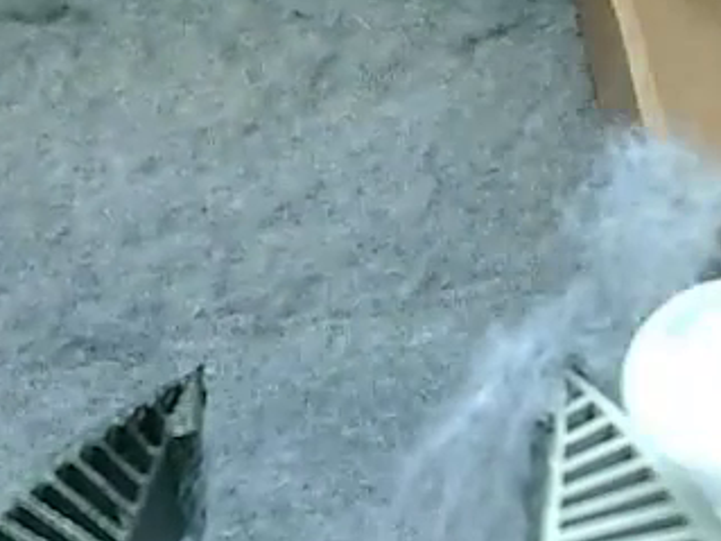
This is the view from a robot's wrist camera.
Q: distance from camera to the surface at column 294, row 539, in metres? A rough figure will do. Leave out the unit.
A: 0.27
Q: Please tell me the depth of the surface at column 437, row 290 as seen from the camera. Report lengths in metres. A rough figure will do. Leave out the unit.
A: 0.29
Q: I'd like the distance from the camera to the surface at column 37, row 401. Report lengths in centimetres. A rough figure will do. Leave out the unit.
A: 28
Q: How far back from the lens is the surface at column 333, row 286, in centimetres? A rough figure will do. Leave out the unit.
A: 29
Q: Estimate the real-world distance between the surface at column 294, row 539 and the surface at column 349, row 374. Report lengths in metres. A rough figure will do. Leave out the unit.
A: 0.05
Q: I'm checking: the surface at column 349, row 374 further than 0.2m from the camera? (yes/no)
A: Yes.
